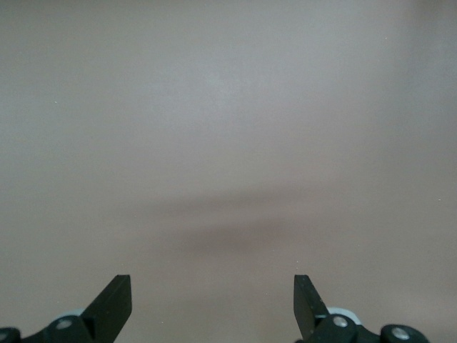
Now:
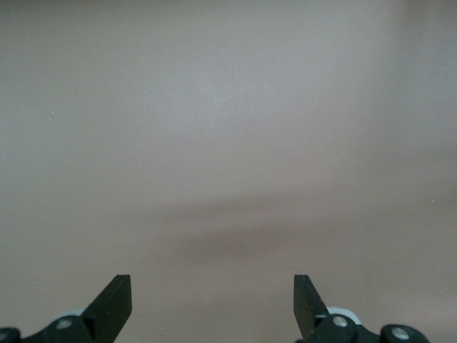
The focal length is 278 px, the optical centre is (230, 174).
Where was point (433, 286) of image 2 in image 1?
[436, 286]
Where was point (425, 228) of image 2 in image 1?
[430, 227]
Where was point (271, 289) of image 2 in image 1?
[273, 286]
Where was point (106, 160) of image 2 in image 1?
[108, 151]
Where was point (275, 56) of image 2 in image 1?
[284, 48]
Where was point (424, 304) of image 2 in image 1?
[426, 303]
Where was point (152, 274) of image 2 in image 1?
[153, 268]
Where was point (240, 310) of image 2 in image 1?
[241, 306]
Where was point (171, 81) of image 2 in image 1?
[176, 72]
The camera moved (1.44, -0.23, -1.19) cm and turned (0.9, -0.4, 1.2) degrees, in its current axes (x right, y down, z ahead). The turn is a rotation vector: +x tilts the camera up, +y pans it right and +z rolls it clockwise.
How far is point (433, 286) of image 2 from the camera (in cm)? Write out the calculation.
Match in image 1: (436, 286)
Lens distortion: small
Corrected for the turn = (436, 286) rotated by (-0.9, 0.4, -1.2) degrees = (443, 287)
Shift in x = 443 - 433 = 10 px
Pixels from centre = 443 - 230 = 213 px
Depth = (focal length × move right - pixels from centre × move ahead) / shift = (278 × 1.44 - 213 × (-1.19)) / 10 = (400.32 - (-253.47)) / 10 = 653.79 / 10 = 65.4 cm
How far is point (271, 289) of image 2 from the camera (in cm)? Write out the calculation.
Match in image 1: (273, 286)
Lens distortion: small
Corrected for the turn = (273, 286) rotated by (-0.9, 0.4, -1.2) degrees = (278, 290)
Shift in x = 278 - 271 = 7 px, too small to triangulate
Estimated depth ≈ 64.1 cm
